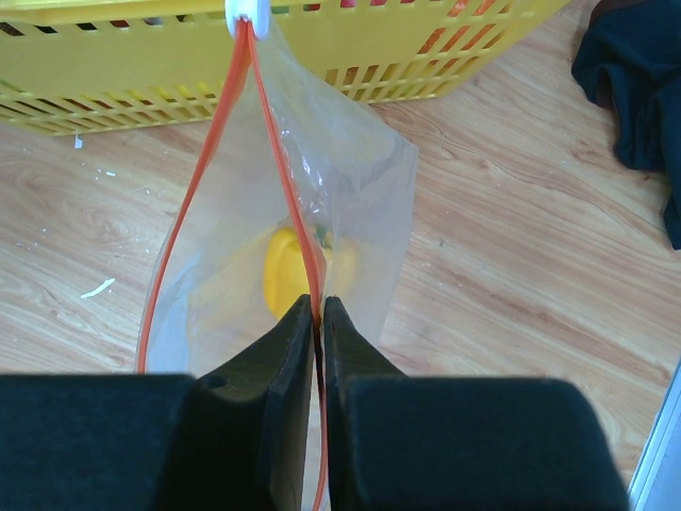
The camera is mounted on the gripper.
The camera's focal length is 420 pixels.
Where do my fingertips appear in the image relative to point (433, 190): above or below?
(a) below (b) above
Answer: a
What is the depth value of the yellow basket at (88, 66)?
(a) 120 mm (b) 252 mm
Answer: b
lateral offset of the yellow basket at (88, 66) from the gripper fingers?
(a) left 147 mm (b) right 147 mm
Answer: a
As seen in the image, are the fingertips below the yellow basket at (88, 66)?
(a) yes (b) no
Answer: a
